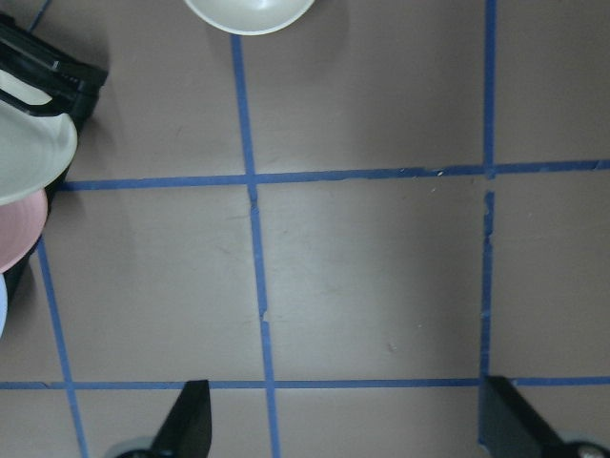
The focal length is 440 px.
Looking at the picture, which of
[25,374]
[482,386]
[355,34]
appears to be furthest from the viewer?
[25,374]

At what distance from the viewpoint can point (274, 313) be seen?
48.8 centimetres

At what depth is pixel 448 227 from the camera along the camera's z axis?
1.489 feet

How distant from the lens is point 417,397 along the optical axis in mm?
501

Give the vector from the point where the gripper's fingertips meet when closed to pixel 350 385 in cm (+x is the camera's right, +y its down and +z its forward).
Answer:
(3.6, 11.9, 34.3)

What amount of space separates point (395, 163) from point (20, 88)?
367 millimetres

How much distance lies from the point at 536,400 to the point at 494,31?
0.39 m

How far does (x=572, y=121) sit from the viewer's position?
422 millimetres

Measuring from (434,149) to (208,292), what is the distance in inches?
11.08

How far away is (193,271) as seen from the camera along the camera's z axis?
48.2 cm

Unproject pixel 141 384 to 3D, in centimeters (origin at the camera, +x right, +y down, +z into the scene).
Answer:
(-19.5, 18.0, 51.9)

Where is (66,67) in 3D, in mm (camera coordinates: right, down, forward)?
(-212, -144, 387)

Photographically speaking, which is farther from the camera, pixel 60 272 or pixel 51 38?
pixel 60 272

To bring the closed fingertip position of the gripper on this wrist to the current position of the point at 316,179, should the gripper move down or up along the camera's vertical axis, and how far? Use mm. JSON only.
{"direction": "up", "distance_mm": 109}

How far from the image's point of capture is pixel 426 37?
16.27 inches

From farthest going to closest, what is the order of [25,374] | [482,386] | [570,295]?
[25,374]
[482,386]
[570,295]

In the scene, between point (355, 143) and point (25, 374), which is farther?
point (25, 374)

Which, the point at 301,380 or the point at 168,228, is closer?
the point at 168,228

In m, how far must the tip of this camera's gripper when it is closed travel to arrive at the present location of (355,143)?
0.32

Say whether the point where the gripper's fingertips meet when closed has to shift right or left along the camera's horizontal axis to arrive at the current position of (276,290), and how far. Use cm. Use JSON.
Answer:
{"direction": "left", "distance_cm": 4.6}

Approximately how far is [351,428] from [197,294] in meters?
0.24

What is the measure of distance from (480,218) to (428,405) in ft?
0.72

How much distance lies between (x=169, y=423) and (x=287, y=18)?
344 mm

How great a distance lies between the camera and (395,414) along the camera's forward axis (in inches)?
20.00

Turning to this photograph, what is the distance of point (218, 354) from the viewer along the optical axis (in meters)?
0.50

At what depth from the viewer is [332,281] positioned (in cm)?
47.5

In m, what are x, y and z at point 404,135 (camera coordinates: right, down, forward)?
(0.095, -0.094, 0.435)
